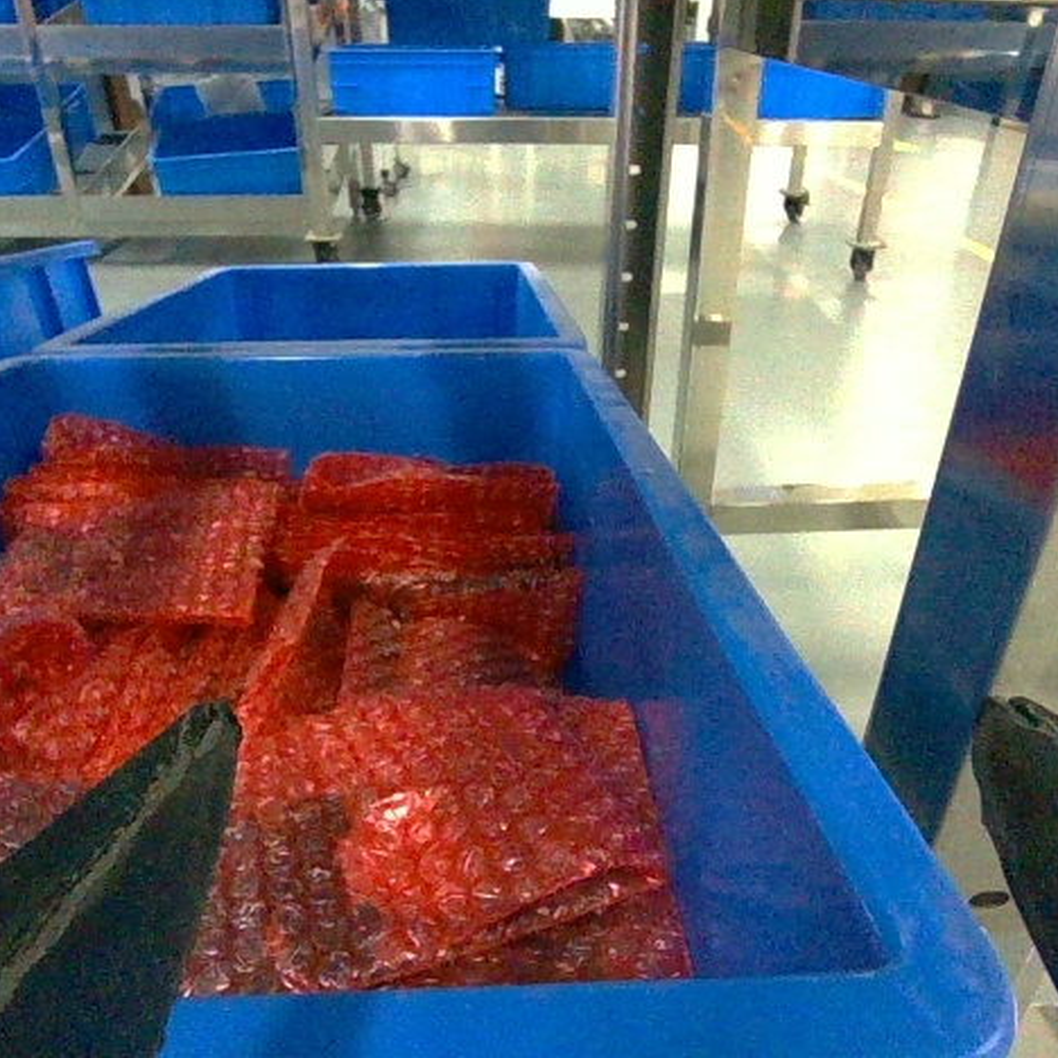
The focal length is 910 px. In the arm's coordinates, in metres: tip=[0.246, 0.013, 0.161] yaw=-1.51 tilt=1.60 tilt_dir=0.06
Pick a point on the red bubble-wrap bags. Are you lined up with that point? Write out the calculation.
Red bubble-wrap bags: at (297, 654)
Spot straight below the gripper: below the picture
Gap right in the picture ≈ -0.095 m
Gap up in the picture ≈ 0.210 m
Picture right, in the arm's axes = (cos(yaw), sin(yaw)) = (cos(-1.51), sin(-1.51)) = (0.061, -0.998)
Picture up, in the arm's axes = (-sin(yaw), cos(yaw)) = (0.998, 0.061)
Move = gap right × picture right + gap up × picture up = -0.095 × (0.061, -0.998) + 0.210 × (0.998, 0.061) = (0.204, 0.108) m
Target = tip + move = (0.246, 0.013) + (0.204, 0.108) = (0.450, 0.121) m
Distance to move = √(0.204² + 0.108²) = 0.231 m
Lined up (within 0.02 m)? 0.231 ≥ 0.02, so no
